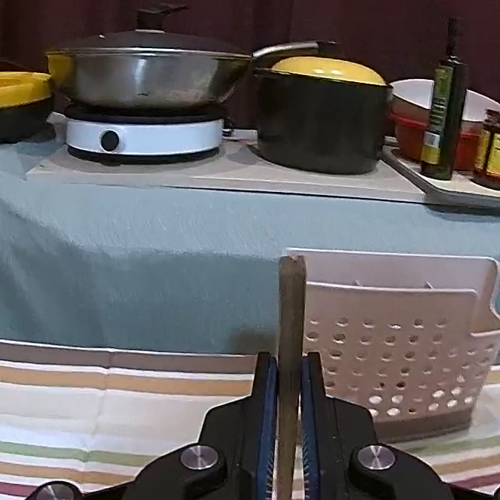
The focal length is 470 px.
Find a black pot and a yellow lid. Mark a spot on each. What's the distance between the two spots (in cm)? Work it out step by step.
Black pot: at (320, 111), depth ~ 66.3 cm
Yellow lid: at (320, 67), depth ~ 65.1 cm
Difference in the image plane ~ 6.7 cm
Depth difference = 66.3 - 65.1 = 1.2 cm
Total distance = sqrt(difference in the image plane**2 + depth difference**2) = sqrt(6.7**2 + 1.2**2) = 6.8 cm
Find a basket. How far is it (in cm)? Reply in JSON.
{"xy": [408, 332], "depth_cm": 32.2}
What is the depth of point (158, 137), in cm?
60.2
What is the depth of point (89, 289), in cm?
52.8
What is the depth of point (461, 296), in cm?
31.7
